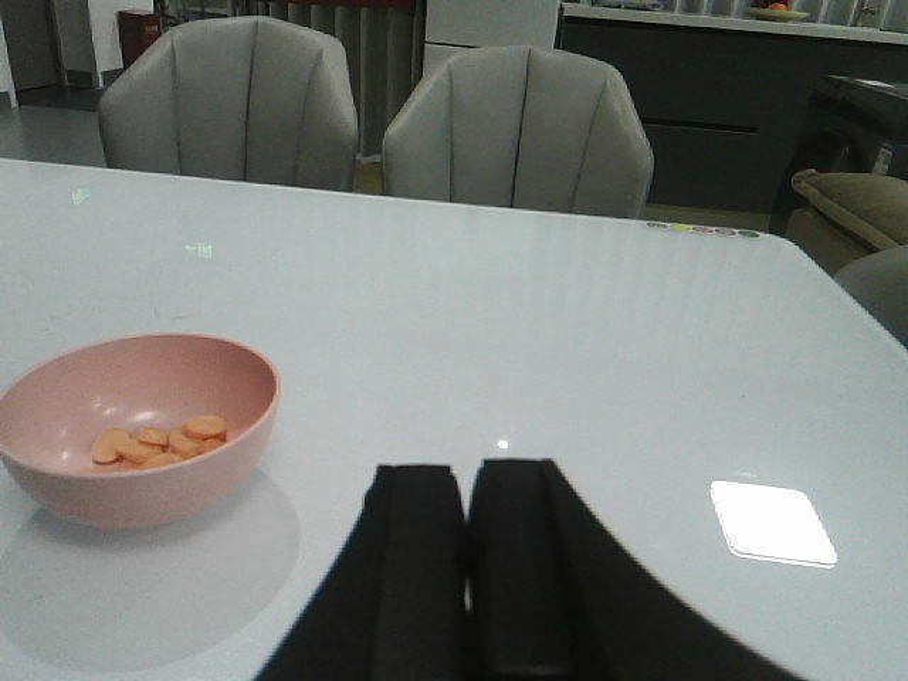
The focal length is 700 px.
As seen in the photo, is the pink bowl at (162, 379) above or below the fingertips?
above
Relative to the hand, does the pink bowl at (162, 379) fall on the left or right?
left
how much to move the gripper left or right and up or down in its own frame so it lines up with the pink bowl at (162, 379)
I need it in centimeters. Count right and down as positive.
[-17.5, 10.5]
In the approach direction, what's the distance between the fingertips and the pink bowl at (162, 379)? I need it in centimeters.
27.8
